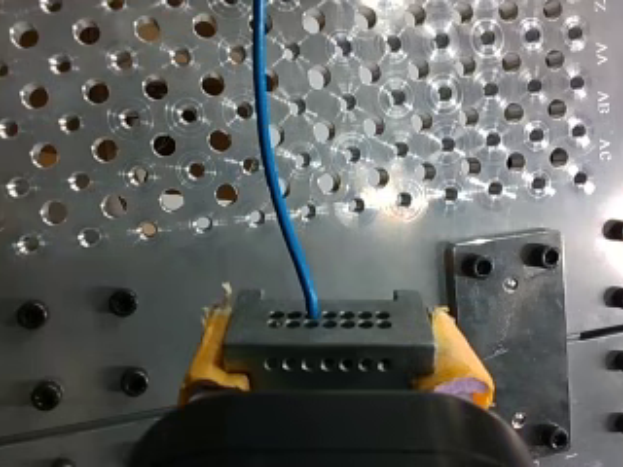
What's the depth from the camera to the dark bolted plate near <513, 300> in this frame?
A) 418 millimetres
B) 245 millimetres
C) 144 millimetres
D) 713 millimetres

B

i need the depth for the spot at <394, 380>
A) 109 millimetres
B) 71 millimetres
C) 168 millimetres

A

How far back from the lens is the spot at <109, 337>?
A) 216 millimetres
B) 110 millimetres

A

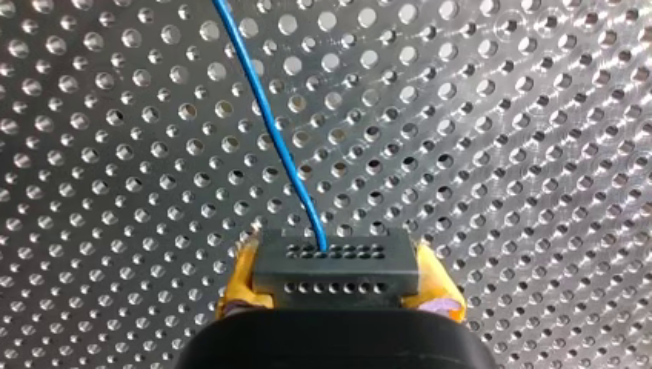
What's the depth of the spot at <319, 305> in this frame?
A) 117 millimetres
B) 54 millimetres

A

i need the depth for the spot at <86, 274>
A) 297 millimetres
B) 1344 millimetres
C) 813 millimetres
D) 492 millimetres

A

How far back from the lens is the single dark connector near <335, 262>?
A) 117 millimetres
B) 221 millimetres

A

